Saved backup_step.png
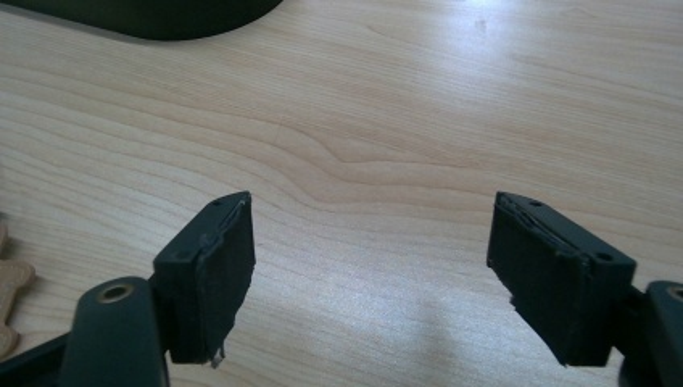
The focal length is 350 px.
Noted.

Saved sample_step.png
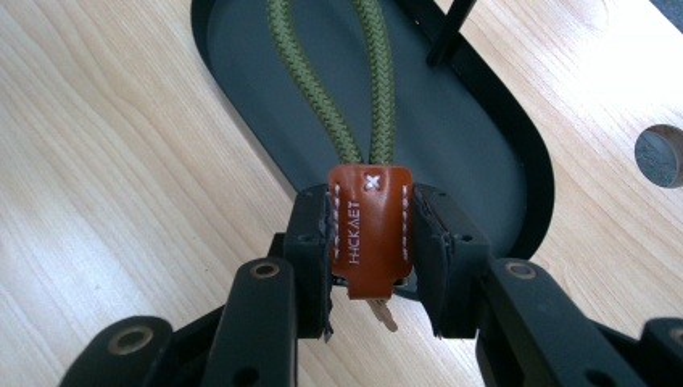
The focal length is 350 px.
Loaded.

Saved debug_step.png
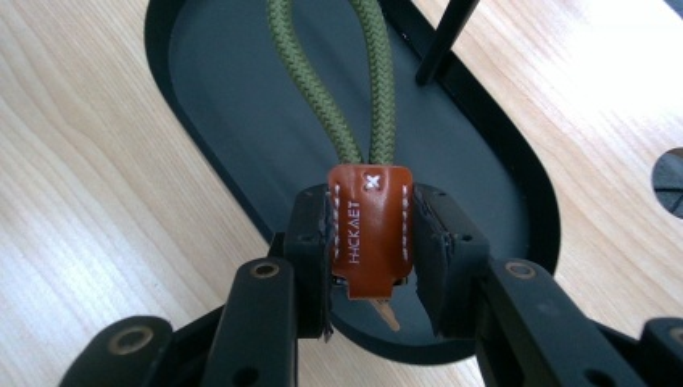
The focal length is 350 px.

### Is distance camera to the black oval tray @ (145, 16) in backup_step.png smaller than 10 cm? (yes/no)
no

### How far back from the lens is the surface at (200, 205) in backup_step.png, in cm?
16.3 cm

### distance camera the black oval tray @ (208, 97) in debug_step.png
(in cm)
23.2 cm

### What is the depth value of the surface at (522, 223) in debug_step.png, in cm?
22.3 cm

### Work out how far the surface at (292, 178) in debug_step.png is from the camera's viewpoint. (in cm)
22.6 cm

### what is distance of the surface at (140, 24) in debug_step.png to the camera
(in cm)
23.7 cm

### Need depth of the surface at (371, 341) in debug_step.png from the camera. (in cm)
20.5 cm

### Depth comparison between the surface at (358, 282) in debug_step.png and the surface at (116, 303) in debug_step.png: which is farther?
the surface at (116, 303) in debug_step.png

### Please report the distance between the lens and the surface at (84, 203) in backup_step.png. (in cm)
16.6 cm

